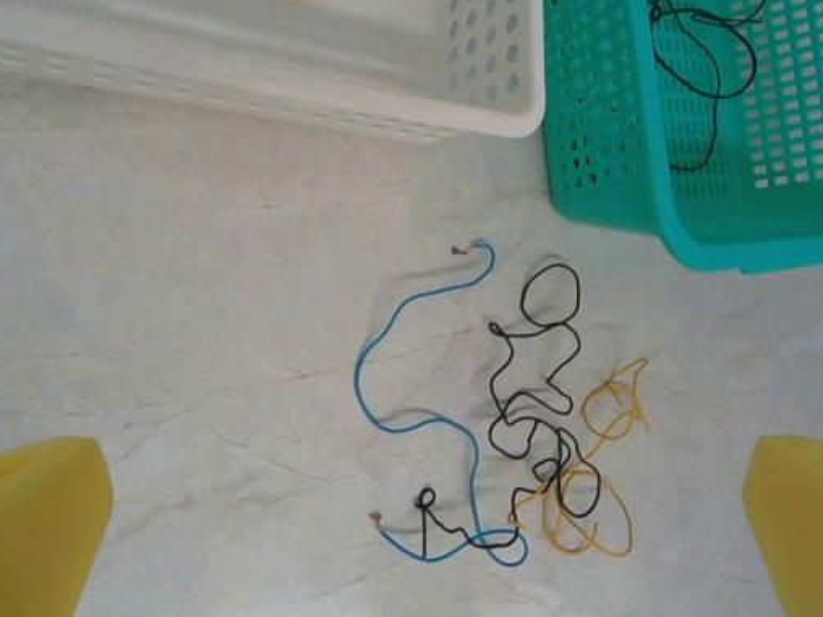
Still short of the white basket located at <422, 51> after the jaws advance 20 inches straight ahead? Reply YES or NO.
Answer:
NO
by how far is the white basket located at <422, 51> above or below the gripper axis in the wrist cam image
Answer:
Up 0.3 inches
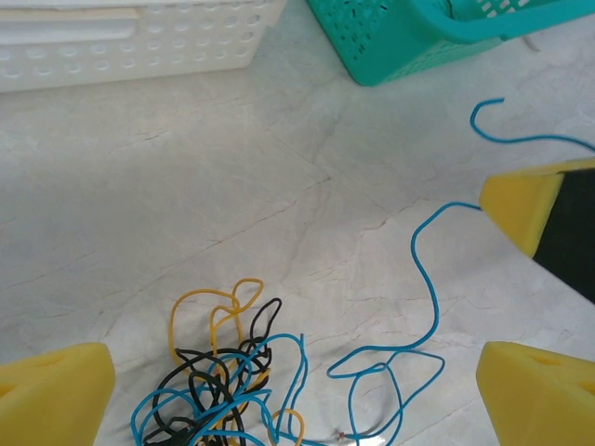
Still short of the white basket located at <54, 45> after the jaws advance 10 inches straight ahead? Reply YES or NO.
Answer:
NO
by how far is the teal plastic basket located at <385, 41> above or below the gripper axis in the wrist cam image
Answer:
Up 3.0 inches
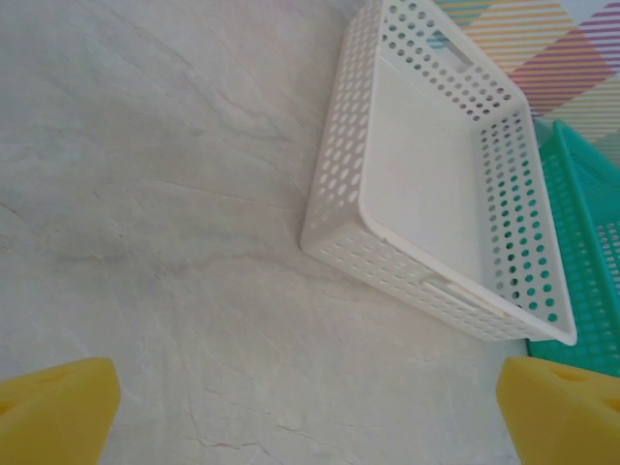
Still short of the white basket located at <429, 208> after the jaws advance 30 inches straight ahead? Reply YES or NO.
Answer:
NO
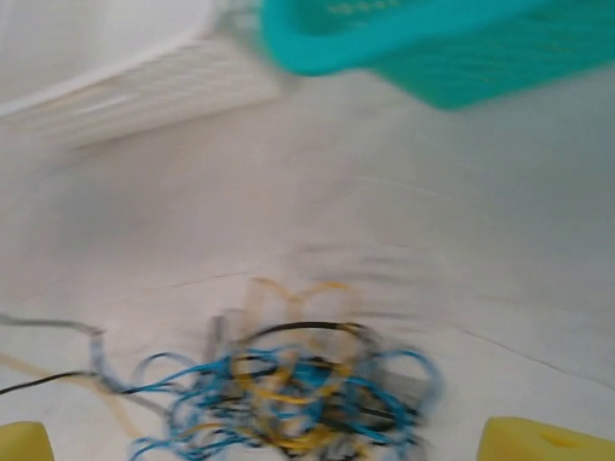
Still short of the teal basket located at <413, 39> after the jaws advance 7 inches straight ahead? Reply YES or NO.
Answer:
NO
